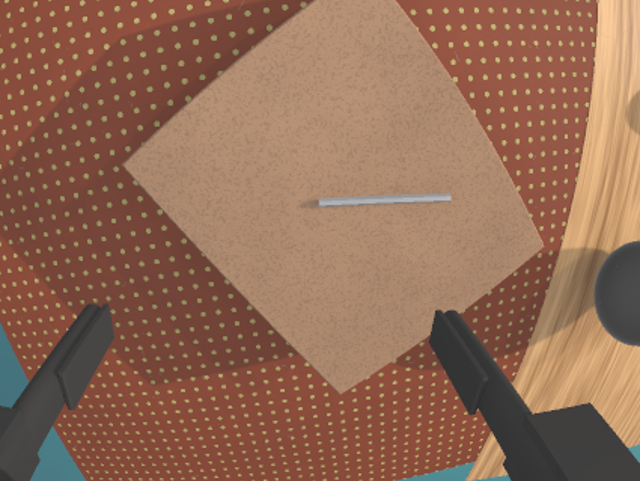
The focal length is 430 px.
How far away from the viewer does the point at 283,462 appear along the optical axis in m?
0.28

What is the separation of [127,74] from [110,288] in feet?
0.39

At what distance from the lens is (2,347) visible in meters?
0.92

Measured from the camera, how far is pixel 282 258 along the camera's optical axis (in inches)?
7.00

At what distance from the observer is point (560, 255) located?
24.6 cm

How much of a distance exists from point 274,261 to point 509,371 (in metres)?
0.20

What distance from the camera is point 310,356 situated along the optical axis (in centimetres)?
19.7

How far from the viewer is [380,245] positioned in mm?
181

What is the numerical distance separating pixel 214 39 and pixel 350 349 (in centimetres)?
15.9

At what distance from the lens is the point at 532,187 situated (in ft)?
0.75

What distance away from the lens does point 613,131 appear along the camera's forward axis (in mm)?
222

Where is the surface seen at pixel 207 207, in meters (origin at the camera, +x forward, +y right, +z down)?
(0.167, -0.045, -0.013)

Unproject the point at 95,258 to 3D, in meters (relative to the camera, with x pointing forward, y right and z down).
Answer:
(0.214, -0.123, 0.010)
